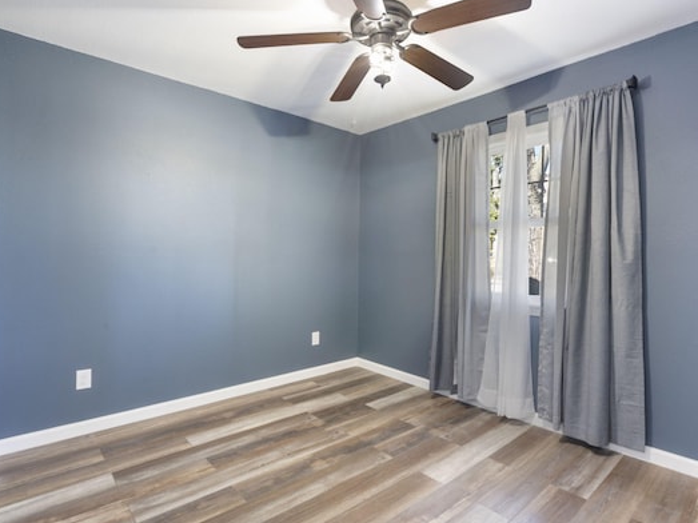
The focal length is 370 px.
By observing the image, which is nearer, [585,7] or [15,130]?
[585,7]

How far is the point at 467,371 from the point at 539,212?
4.25ft

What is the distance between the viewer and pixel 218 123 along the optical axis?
304 cm

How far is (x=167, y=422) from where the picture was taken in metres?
2.68

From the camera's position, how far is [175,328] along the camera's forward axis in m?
2.87

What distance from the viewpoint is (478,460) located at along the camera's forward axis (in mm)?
2085

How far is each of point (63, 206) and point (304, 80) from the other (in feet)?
5.80

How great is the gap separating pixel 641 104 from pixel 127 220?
3.31m

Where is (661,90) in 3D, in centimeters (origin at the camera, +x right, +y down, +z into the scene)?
(176, -96, 198)

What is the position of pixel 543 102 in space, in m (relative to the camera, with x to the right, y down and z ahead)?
(1.34, -1.09, 2.48)

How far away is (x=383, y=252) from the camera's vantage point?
12.1ft

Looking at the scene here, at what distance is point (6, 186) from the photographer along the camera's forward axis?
91.2 inches

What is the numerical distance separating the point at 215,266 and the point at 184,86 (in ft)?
4.46

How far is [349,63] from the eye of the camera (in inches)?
97.9

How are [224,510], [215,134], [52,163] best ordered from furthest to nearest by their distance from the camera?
[215,134]
[52,163]
[224,510]

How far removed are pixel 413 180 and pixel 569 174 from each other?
1400 mm

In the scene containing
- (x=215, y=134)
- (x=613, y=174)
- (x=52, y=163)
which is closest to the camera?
(x=613, y=174)

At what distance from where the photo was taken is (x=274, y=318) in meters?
3.38

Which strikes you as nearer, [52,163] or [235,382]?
[52,163]

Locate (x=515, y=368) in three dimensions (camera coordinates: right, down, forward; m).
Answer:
(1.17, 0.75, 2.52)

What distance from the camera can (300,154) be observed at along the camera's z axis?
3.51 m

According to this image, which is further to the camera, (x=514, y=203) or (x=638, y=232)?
(x=514, y=203)

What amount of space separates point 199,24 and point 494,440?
3031mm
